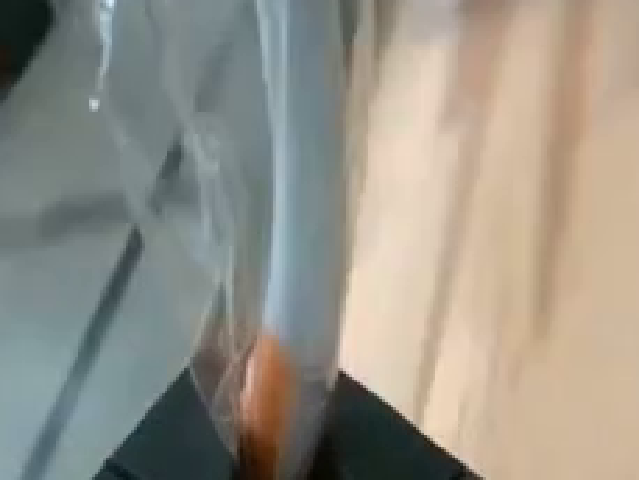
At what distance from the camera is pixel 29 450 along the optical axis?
6.588ft

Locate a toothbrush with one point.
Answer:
[280, 65]

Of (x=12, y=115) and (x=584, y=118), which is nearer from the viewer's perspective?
(x=584, y=118)

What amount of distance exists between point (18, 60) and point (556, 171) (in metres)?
3.435

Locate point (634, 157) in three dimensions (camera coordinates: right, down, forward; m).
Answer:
(0.127, -0.034, 0.390)

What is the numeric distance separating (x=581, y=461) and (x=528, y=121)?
0.177 meters

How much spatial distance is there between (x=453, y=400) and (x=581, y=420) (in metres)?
0.052

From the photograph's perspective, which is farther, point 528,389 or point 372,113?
point 372,113

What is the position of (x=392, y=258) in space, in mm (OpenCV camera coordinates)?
(32, 9, 434)

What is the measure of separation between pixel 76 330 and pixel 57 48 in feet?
5.842

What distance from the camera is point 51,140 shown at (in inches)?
120.24

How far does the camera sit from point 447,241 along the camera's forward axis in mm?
420

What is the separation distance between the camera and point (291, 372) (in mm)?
90

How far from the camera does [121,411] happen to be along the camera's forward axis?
1.915 meters

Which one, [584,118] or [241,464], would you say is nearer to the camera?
[241,464]

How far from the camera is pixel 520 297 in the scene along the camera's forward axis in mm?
378

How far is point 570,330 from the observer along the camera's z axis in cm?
35.5

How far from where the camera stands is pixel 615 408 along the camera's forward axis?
0.326 metres
